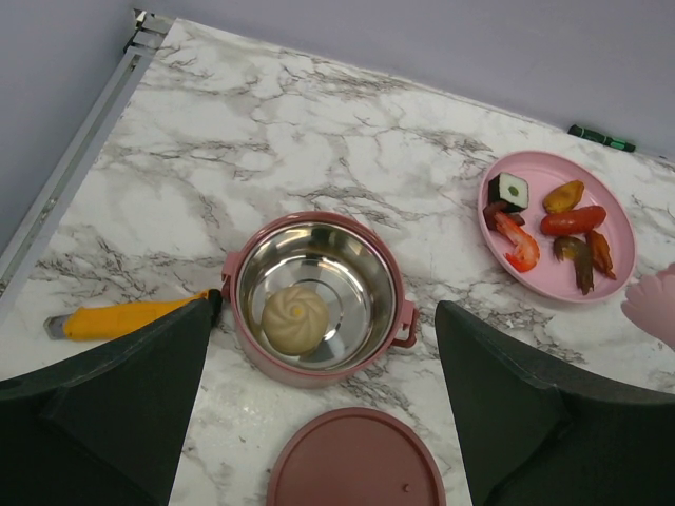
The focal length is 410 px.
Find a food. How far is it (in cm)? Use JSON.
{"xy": [561, 200], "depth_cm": 49.6}
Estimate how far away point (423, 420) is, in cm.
37.7
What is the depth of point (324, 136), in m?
0.492
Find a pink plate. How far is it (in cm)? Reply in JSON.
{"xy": [544, 171], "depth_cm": 52.6}
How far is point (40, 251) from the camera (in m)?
0.378
